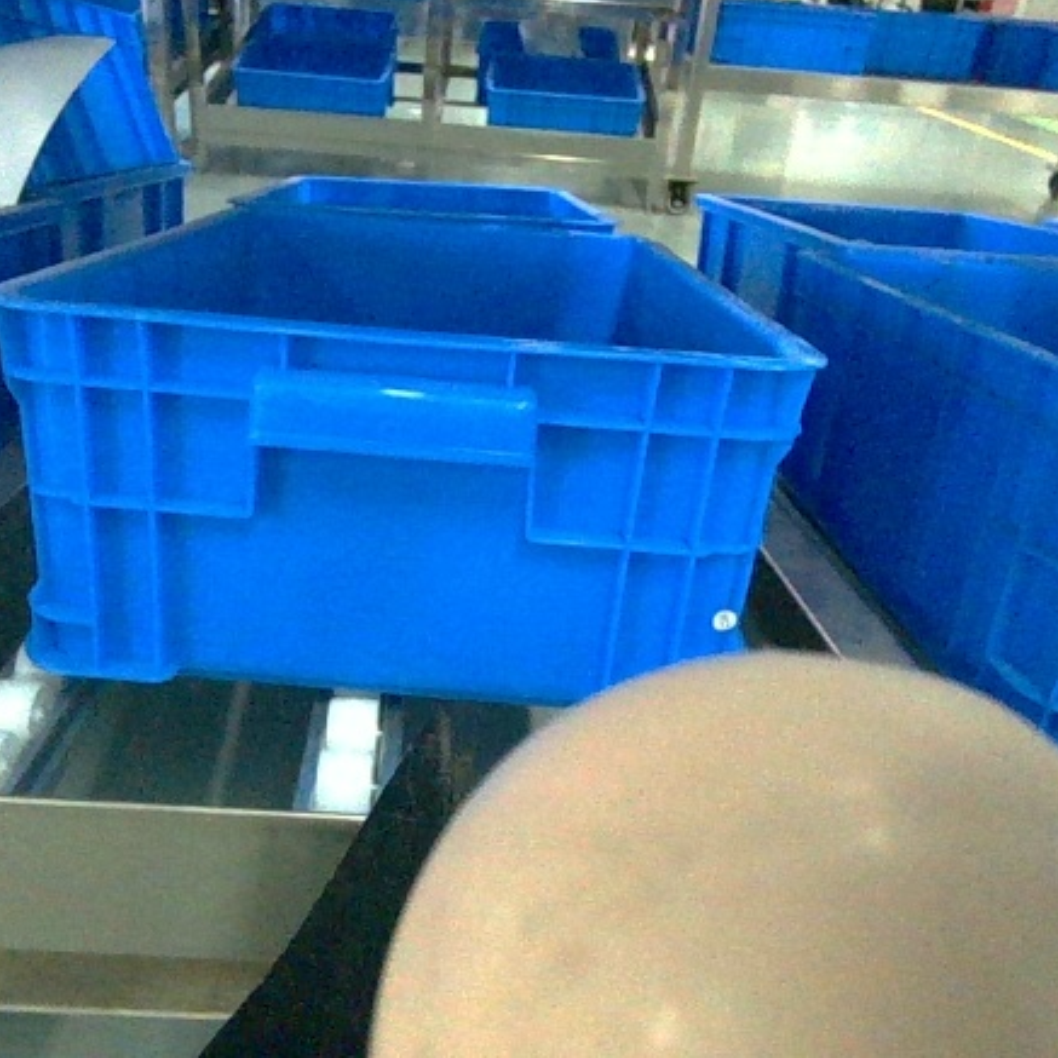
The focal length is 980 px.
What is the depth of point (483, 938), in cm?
7.5
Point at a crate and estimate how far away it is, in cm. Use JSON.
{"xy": [323, 466], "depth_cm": 37.3}
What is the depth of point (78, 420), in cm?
37.0
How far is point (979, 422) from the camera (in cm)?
45.8
